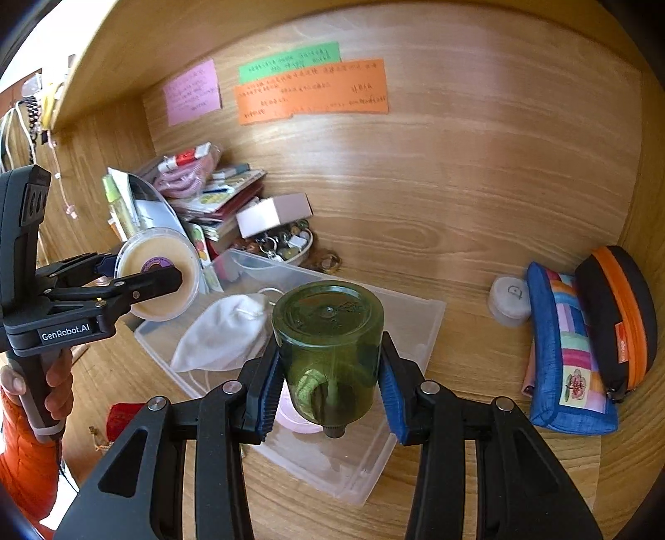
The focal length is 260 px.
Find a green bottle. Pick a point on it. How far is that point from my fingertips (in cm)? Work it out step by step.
Where the fingertips would meet: at (330, 347), depth ≈ 12.9 cm
Green bottle: at (328, 325), depth ≈ 9.8 cm
Forward = object depth − fingertip depth = 9.8 − 12.9 = -3.1 cm
Right of the fingertips ≈ -0.1 cm
Down from the fingertips ≈ -1.7 cm
Total distance = √(forward² + right² + down²) = √((-3.1)² + (-0.1)² + (-1.7)²) = 3.5 cm
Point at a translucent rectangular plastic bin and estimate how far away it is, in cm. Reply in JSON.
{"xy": [345, 467], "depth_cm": 16.9}
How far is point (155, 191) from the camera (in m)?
0.250
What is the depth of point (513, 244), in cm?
25.1
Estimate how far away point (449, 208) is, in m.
0.268
